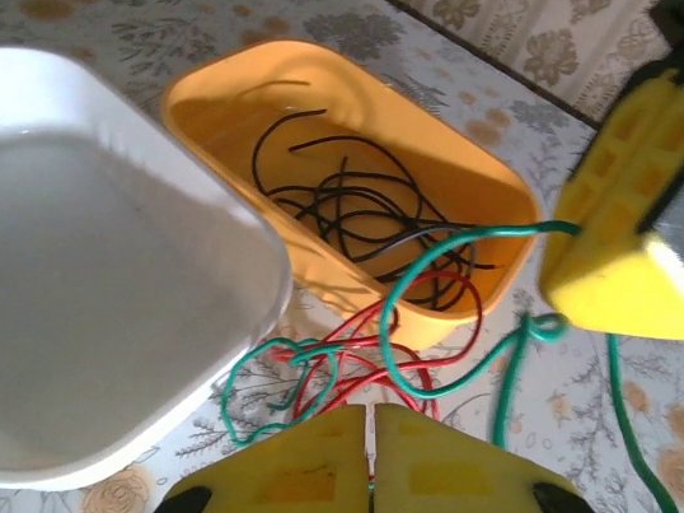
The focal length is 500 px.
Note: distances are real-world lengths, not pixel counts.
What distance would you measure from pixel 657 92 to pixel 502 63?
565 millimetres

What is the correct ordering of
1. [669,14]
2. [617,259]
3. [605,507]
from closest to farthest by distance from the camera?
1. [617,259]
2. [669,14]
3. [605,507]

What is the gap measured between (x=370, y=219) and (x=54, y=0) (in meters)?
0.34

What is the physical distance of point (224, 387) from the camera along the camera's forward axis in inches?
10.77

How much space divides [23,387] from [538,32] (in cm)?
61.4

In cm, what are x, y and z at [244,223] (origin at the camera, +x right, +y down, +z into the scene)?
(-5.2, -1.8, 27.1)

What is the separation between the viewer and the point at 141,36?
0.44m

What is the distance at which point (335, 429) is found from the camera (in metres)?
0.08

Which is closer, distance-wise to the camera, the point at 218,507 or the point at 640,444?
the point at 218,507

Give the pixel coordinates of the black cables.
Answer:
[346, 217]

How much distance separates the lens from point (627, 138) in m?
0.12

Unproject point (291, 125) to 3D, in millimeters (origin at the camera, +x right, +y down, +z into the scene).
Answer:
(-41, -109, 412)

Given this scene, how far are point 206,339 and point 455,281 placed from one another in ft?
0.56

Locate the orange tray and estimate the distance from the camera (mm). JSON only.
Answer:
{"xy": [356, 98], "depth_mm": 391}

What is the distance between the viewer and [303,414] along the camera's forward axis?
0.27 m

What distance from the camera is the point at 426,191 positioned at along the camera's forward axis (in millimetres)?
398

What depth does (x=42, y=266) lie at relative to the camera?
0.29 m

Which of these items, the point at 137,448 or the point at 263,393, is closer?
the point at 137,448

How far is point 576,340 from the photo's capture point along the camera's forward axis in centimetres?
35.7
